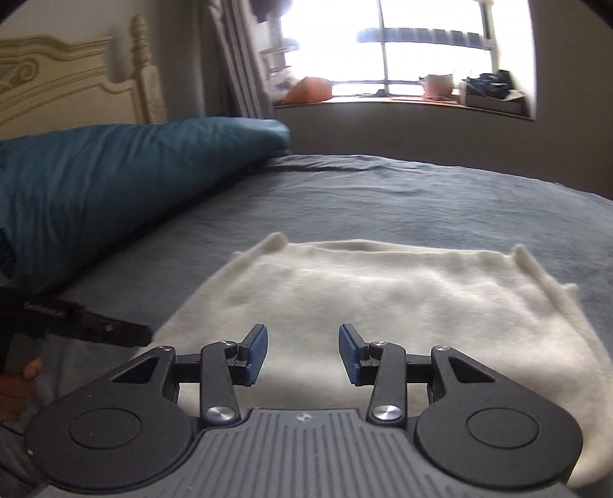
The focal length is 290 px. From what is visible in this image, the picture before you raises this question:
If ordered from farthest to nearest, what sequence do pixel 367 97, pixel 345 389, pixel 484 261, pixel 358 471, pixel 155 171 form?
pixel 367 97 → pixel 155 171 → pixel 484 261 → pixel 345 389 → pixel 358 471

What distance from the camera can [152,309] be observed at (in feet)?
1.092

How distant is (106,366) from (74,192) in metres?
0.356

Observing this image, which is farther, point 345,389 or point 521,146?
point 521,146

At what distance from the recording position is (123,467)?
3.3 centimetres

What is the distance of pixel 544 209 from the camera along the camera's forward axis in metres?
0.436

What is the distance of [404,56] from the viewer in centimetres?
148.0

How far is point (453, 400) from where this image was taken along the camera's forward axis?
5.6cm

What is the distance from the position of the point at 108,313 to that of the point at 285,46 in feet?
6.961

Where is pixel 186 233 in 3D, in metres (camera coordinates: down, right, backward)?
(-0.058, -0.226, -0.506)

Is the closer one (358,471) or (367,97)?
(358,471)

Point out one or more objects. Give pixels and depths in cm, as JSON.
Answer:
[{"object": "grey-blue bedspread", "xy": [422, 199], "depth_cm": 51.2}, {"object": "teal pillow", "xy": [115, 184], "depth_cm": 44.7}]

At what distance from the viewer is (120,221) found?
1.497 feet

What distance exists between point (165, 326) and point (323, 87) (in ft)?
5.042

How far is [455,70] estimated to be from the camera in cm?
138.8

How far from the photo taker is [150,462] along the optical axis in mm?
37

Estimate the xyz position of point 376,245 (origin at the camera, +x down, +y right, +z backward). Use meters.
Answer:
(-0.024, 0.088, -0.351)

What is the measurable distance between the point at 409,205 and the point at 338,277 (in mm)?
279
